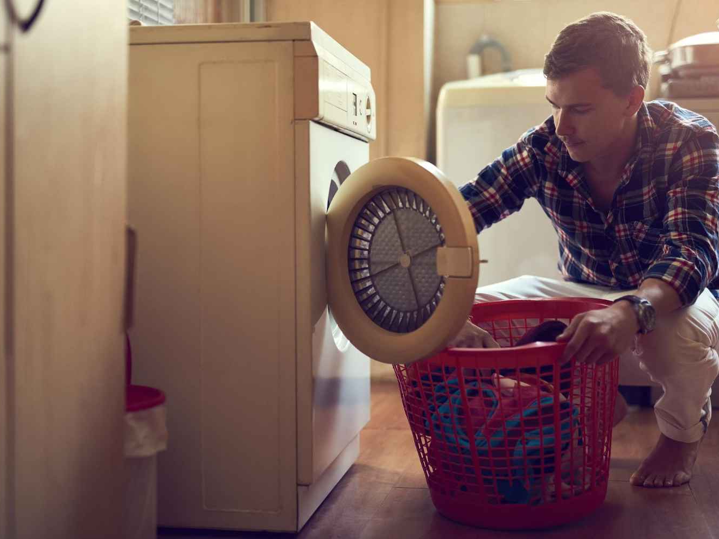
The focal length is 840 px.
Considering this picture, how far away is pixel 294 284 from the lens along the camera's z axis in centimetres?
134

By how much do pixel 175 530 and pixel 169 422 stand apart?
19cm

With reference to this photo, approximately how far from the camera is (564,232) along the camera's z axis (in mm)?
1856

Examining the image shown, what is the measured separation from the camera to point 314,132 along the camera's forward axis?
1361 mm

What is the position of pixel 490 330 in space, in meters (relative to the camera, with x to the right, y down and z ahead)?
(0.26, 0.12, 1.63)

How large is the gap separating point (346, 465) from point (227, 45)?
34.6 inches

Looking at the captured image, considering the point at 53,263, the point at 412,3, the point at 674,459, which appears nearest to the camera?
the point at 53,263

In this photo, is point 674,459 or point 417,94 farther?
point 417,94

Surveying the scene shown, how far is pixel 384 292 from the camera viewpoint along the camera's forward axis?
1409mm

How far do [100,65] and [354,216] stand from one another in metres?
0.58

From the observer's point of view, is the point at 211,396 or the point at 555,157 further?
the point at 555,157

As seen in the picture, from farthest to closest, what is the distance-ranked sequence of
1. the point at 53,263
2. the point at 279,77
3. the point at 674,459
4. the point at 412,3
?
the point at 412,3 → the point at 674,459 → the point at 279,77 → the point at 53,263

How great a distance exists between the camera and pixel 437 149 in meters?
2.76

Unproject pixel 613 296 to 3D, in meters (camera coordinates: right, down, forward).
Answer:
(0.54, 0.06, 1.78)

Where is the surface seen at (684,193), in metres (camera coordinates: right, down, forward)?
(0.60, -0.14, 1.55)

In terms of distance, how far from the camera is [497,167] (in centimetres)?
181

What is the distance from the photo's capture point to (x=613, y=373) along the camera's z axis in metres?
1.42

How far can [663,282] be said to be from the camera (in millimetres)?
1444

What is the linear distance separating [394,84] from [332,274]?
4.93 feet

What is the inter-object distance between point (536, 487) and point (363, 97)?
84 cm

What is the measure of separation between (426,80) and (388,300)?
157 centimetres

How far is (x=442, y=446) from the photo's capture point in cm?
139

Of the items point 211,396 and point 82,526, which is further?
point 211,396
